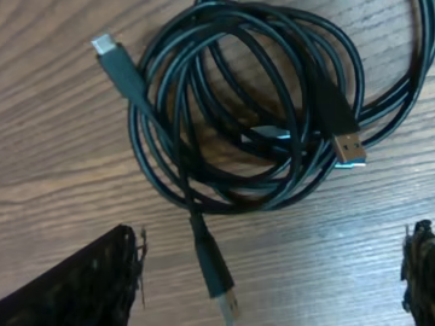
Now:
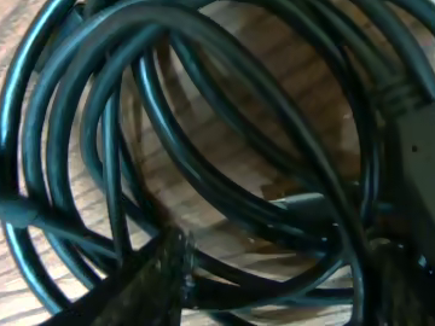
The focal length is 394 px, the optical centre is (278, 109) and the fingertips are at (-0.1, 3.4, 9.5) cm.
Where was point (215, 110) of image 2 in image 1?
[226, 83]
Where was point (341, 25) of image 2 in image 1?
[297, 47]
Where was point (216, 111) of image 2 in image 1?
[226, 84]
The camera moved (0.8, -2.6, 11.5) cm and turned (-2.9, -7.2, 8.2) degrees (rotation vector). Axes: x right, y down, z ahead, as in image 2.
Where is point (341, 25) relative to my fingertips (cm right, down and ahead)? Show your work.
Match in image 1: (297, 47)
Lens distortion: small
With the camera's turn undone = (297, 47) rotated by (2.9, 7.2, -8.2) degrees = (337, 20)
Shift in y = 20 - 25 = -5 px, too small to triangulate
Estimated depth ≈ 8.2 cm
Right of the camera = (x - centre x) * depth / focal length = (341 - 278) * 8.2 / 394 = 1.3 cm
Down from the camera = (y - centre y) * depth / focal length = (25 - 109) * 8.2 / 394 = -1.7 cm
Offset = (right, down, depth) - fingertips = (1.3, -1.7, 8.2) - (-0.1, 3.4, 9.5) = (1.4, -5.1, -1.3) cm
Would the fingertips close on that exact spot? no
